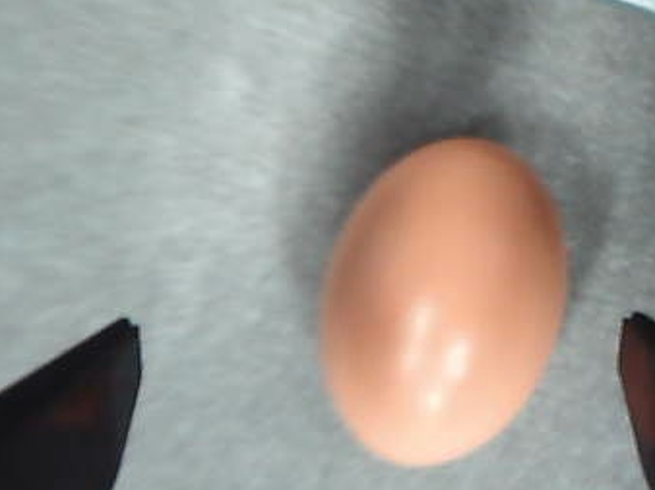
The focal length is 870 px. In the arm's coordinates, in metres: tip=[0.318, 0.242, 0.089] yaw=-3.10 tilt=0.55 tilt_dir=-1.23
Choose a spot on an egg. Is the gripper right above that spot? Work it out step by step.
Egg: pixel (442, 299)
Where the gripper would land: (410, 332)
Offset right in the picture ≈ 0.005 m
Offset up in the picture ≈ 0.006 m
Picture right, in the arm's axes = (cos(yaw), sin(yaw)) = (cos(-3.10), sin(-3.10)) = (-0.999, -0.042)
Picture up, in the arm's axes = (-sin(yaw), cos(yaw)) = (0.042, -0.999)
Move = offset right * picture right + offset up * picture up = 0.005 * (-0.999, -0.042) + 0.006 * (0.042, -0.999) = (-0.005, -0.006) m
Target = tip + move = (0.318, 0.242) + (-0.005, -0.006) = (0.313, 0.236) m
Length of the move = sqrt((-0.005)^2 + (-0.006)^2) = 0.008 m
Lined up (within 0.02 m)? 0.008 < 0.02, so yes
